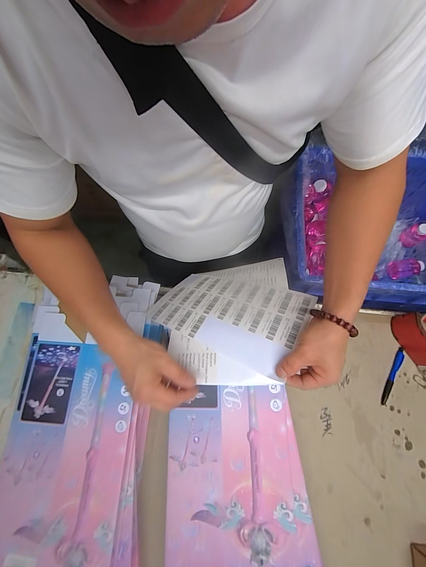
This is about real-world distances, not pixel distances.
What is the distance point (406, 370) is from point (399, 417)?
95 millimetres

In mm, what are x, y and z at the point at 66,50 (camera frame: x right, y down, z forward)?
(-92, -146, 144)

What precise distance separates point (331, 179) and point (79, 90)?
643mm

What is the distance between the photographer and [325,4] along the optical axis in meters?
0.15

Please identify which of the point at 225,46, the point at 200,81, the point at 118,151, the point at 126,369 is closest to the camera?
the point at 225,46

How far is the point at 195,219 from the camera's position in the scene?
33.5 centimetres

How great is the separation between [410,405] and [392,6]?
24.16 inches

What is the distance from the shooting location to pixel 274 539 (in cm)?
34.6

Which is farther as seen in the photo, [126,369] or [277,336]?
[277,336]

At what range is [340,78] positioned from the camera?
184mm

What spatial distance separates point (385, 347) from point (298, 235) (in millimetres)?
317

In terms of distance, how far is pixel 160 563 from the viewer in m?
0.42

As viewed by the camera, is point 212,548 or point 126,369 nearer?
point 126,369

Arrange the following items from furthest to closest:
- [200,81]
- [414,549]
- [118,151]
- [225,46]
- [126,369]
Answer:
[414,549]
[126,369]
[118,151]
[200,81]
[225,46]

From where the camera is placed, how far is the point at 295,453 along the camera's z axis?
1.235 ft

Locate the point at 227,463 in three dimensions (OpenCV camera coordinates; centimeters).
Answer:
(2.3, 29.7, 37.9)

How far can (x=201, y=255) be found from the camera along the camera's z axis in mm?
444

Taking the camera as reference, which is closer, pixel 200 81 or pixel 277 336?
pixel 200 81

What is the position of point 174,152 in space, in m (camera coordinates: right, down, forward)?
(-0.039, -0.133, 0.232)

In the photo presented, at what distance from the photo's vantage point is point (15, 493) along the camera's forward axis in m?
0.38

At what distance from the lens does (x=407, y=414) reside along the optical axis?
0.47 metres

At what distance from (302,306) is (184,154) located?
281 mm

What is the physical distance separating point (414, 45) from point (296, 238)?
13.00 inches
